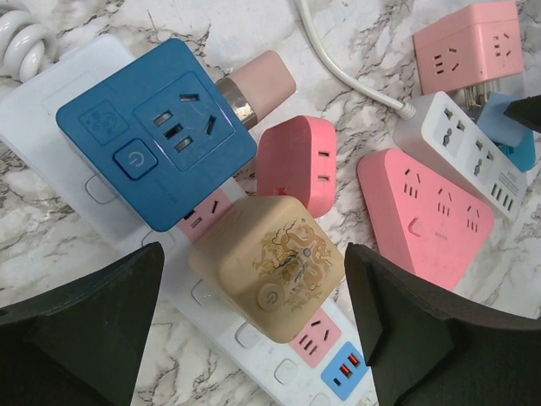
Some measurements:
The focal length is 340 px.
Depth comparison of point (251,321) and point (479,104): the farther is point (479,104).
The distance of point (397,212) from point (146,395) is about 22 centimeters.
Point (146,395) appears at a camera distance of 22 centimeters.
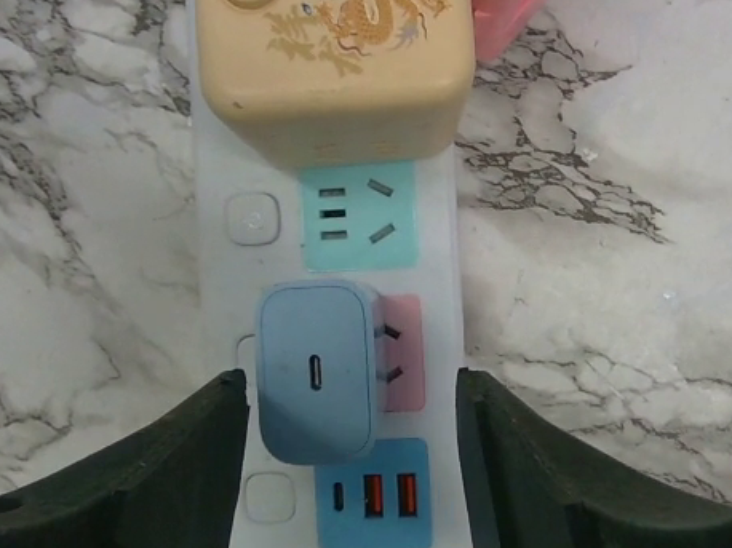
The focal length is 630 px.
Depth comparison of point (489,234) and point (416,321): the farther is point (489,234).
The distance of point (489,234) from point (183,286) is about 11 centimeters.
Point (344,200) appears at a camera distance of 18 centimeters.
